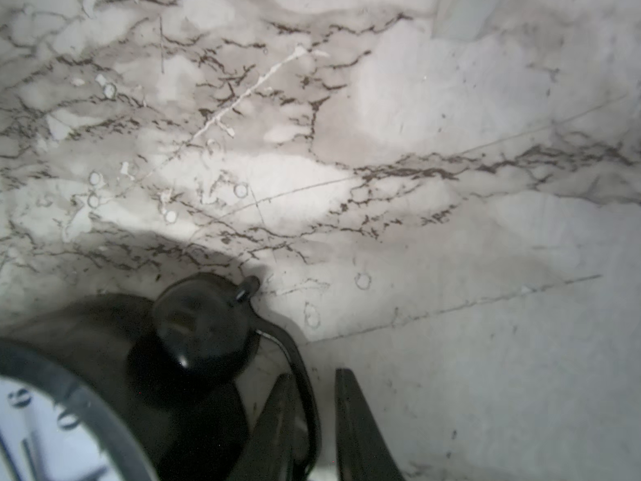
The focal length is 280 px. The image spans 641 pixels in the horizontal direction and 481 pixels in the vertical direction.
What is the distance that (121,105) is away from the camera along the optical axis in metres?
0.105

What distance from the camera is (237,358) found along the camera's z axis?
9.0 cm

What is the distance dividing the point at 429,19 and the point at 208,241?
108mm

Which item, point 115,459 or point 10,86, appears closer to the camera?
point 115,459

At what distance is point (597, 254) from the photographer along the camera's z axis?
9.2 centimetres

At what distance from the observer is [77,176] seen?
108 millimetres

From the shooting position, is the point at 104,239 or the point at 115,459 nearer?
the point at 115,459

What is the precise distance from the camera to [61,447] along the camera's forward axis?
70 mm

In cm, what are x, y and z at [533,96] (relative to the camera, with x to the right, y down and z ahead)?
(7.1, -4.5, 9.2)

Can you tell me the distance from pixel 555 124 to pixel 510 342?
6.9 cm

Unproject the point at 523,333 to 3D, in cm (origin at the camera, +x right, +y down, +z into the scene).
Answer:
(6.9, 2.9, 9.5)

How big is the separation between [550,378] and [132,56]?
187mm

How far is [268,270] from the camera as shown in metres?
0.102

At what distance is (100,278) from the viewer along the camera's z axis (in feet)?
0.356

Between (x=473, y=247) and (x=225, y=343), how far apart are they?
0.088 metres

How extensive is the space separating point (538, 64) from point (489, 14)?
0.023 meters

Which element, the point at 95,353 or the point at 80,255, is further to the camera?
the point at 80,255

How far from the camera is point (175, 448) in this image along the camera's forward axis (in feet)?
0.247

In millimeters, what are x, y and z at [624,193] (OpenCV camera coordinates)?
(98, -14, 90)

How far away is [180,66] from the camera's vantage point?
102mm
